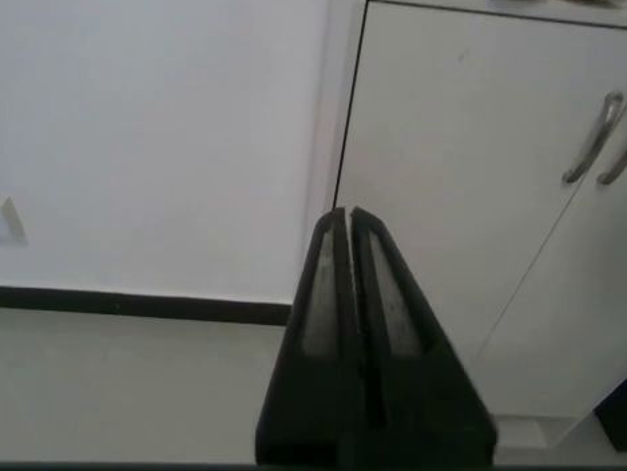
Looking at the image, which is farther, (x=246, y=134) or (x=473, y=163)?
(x=246, y=134)

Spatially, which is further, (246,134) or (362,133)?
(246,134)

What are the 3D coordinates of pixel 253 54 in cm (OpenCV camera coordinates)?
(-9.5, -28.3, 67.4)

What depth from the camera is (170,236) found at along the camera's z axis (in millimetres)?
890

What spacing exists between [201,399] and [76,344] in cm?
31.3

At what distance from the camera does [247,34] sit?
66.0 centimetres

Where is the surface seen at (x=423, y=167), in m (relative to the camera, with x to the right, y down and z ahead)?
(0.116, -0.072, 0.461)

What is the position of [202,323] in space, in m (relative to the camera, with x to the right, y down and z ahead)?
(-0.268, 0.210, 1.030)

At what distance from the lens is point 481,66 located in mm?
395

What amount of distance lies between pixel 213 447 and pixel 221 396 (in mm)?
104

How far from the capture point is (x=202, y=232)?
0.885 meters

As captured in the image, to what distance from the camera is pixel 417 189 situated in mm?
478

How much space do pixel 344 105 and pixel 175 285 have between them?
706mm

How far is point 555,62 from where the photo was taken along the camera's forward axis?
15.58 inches

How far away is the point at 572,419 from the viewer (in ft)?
2.818

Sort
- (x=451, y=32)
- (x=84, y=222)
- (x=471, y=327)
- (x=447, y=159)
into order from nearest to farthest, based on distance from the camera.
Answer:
(x=451, y=32) → (x=447, y=159) → (x=471, y=327) → (x=84, y=222)

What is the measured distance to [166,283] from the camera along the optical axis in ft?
3.187

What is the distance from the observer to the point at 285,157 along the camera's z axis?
78.1cm

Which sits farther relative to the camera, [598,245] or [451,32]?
[598,245]

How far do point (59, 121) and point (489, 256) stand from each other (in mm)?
719

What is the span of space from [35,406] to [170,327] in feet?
0.996

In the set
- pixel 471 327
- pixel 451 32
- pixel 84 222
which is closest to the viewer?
pixel 451 32

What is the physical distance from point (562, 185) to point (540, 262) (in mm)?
121
